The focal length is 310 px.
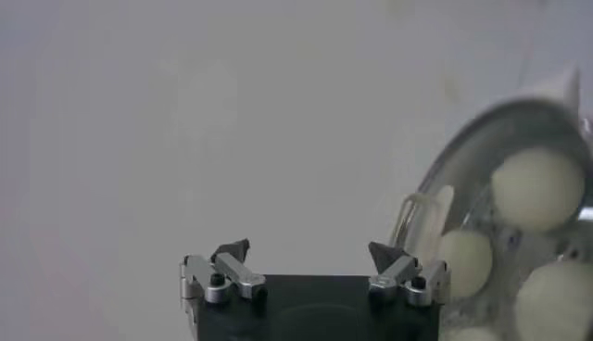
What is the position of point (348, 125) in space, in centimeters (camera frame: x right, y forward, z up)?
(10.6, 63.7, 9.7)

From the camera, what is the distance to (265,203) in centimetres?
61.2

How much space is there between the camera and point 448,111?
2.114ft

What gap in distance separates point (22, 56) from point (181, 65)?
32.3 centimetres

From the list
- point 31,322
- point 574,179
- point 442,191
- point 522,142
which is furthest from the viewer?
point 31,322

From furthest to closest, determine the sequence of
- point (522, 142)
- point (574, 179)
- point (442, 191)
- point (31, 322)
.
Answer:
point (31, 322)
point (442, 191)
point (522, 142)
point (574, 179)

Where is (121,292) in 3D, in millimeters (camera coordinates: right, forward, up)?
(-340, 583, -232)

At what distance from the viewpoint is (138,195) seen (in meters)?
0.60

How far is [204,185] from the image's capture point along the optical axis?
0.61 metres

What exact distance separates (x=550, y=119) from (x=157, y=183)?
0.62m

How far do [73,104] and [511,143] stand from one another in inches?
29.83

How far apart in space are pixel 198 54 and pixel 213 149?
20.9cm

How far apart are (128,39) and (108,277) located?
0.49 meters

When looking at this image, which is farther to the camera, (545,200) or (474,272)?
(474,272)

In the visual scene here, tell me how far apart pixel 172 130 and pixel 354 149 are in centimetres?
37.5

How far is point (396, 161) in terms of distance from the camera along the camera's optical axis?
63.0 centimetres

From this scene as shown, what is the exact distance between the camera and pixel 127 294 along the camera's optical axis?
0.58 meters

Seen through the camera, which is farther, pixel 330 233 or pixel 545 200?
pixel 330 233

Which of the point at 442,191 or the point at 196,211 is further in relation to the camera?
the point at 196,211

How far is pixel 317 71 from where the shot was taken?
65.0 centimetres

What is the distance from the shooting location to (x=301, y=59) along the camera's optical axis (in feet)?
2.14

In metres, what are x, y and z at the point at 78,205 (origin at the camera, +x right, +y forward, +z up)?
(-0.436, 0.598, -0.066)

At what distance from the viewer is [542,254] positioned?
0.28 metres
